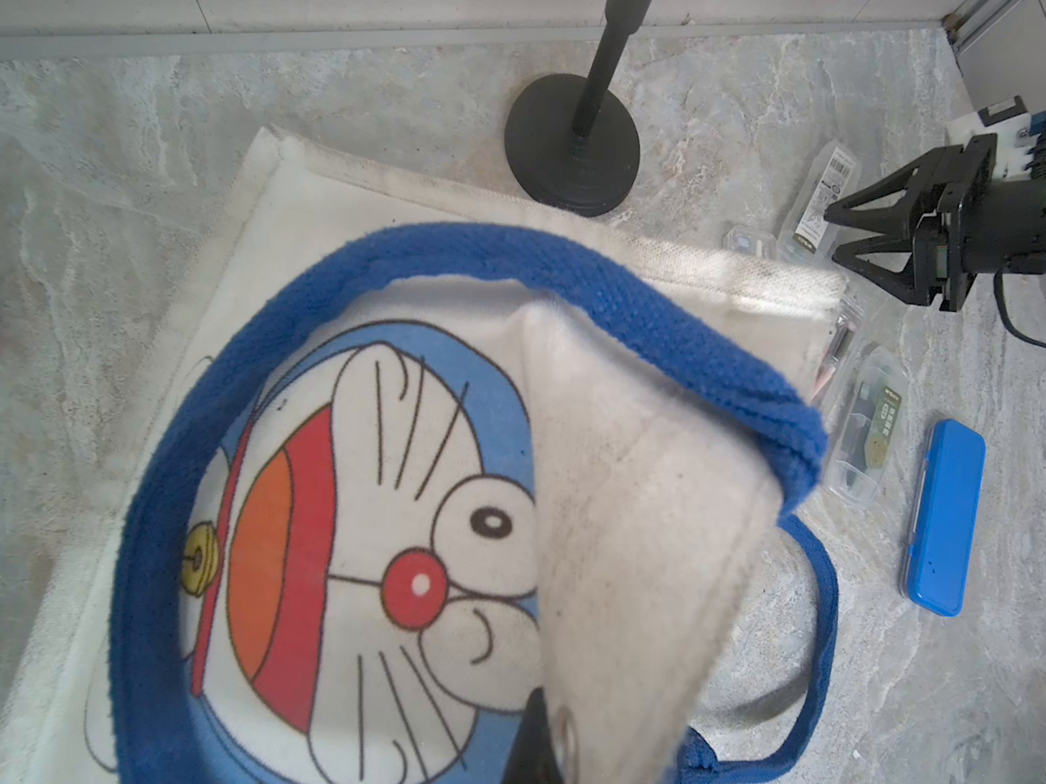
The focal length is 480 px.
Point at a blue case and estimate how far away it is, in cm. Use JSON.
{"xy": [945, 513], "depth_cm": 41.3}
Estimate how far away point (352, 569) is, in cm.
13.2
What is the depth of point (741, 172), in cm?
43.6
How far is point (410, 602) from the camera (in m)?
0.128
